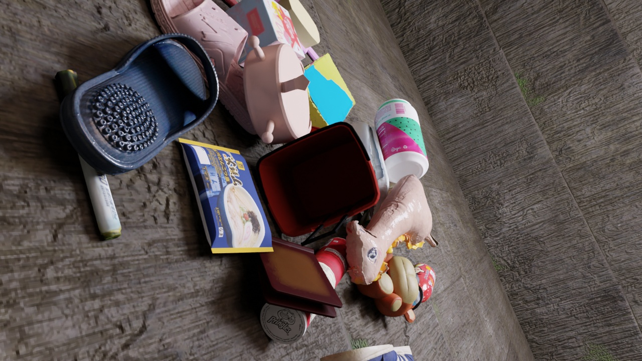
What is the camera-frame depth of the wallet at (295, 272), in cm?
51.1
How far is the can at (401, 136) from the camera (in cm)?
89.8
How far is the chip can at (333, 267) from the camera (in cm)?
58.1
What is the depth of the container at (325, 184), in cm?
59.4
